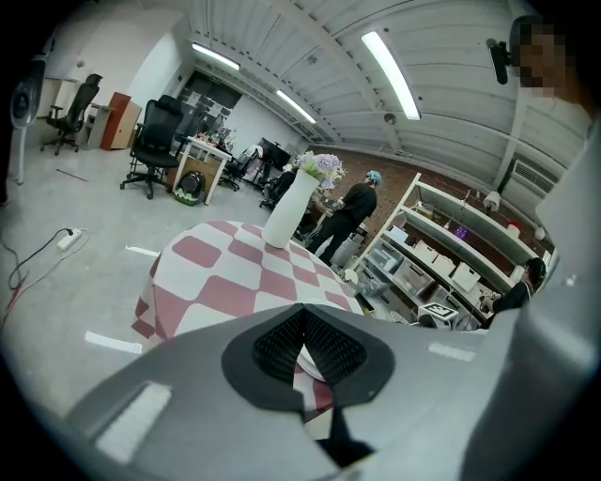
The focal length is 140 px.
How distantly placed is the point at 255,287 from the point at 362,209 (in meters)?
1.653

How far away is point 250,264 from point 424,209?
2176 mm

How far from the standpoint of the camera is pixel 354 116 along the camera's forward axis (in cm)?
247.0

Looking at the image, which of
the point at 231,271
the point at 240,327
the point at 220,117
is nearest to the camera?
the point at 240,327

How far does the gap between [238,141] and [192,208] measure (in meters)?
3.650

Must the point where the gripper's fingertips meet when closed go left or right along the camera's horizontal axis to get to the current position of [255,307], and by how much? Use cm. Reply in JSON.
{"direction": "left", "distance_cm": 8.1}

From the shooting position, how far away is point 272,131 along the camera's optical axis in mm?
4058

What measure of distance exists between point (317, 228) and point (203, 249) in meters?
2.602

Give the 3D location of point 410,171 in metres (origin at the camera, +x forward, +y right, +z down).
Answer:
(2.221, 2.137, -1.288)

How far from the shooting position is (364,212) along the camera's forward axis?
1636 millimetres

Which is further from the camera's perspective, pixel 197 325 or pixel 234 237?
pixel 234 237

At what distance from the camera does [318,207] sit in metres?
2.745

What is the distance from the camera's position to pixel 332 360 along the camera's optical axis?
72mm

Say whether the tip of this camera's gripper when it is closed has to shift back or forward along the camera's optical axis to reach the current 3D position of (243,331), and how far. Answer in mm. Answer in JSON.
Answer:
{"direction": "back", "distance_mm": 40}

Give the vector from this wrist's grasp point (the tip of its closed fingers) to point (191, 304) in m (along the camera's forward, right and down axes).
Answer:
(0.037, -0.152, 0.035)

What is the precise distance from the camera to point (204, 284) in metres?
0.187

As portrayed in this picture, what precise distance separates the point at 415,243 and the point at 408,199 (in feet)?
2.704

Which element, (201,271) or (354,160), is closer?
(201,271)

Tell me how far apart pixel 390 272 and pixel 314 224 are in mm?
1593

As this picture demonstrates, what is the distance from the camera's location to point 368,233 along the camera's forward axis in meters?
2.606

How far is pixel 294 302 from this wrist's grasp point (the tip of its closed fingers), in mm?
177

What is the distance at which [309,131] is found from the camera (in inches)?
166.36

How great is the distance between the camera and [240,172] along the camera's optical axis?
2.983 m

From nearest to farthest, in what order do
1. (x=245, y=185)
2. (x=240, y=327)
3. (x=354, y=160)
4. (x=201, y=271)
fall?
(x=240, y=327) → (x=201, y=271) → (x=354, y=160) → (x=245, y=185)

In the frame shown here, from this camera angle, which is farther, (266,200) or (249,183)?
(249,183)

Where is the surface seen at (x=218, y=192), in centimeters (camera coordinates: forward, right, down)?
(241.2, -157.9, -86.1)

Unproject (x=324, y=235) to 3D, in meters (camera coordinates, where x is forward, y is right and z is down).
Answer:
(1.789, 0.294, -0.025)
